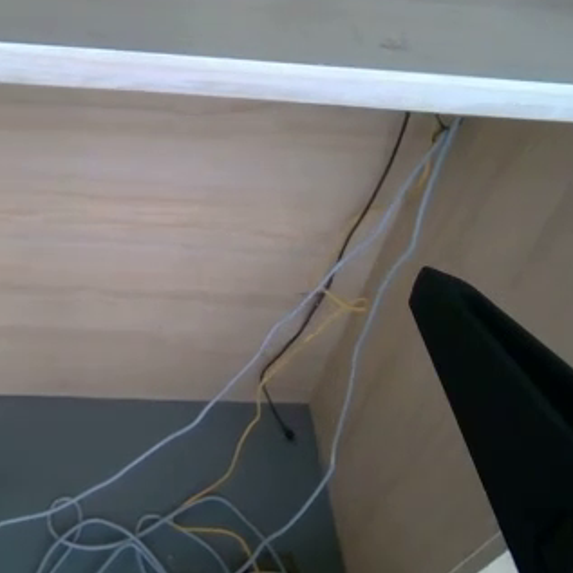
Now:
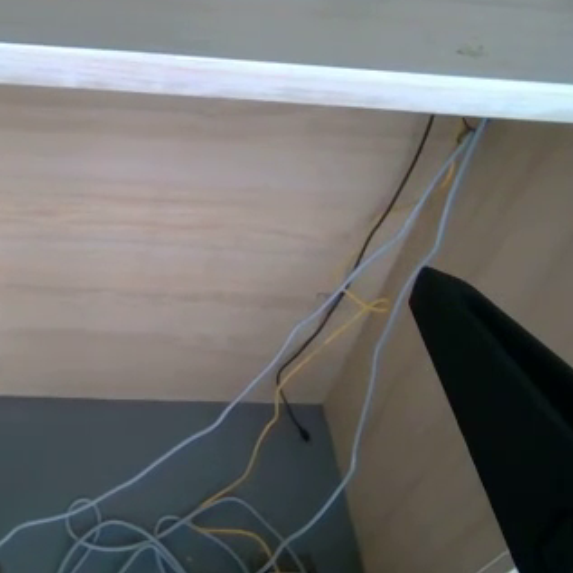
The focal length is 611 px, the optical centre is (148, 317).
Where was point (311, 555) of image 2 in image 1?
[292, 554]
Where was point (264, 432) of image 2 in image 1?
[247, 431]
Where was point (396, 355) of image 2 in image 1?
[376, 354]
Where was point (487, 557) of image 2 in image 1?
[463, 554]
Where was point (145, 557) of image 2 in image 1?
[125, 556]
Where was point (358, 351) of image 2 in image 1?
[341, 350]
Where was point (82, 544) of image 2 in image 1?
[62, 543]
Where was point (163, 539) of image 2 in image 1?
[144, 538]
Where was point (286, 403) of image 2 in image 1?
[270, 402]
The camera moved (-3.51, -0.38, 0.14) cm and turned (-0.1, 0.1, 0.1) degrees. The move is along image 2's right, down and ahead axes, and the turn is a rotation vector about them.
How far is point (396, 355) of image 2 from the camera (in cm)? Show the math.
Match in image 1: (376, 354)
Lens distortion: small
Corrected for the turn = (376, 354) rotated by (0.1, -0.1, -0.1) degrees = (375, 353)
Shift in x = 375 − 396 = -21 px
Pixels from centre = 375 − 148 = 227 px
Depth = (focal length × move right − pixels from centre × move ahead) ÷ shift = (611 × (-3.51) − 227 × 0.14) ÷ (-21) = (-2144.61 − 31.78) ÷ (-21) = -2176.39 ÷ (-21) = 103.6 cm
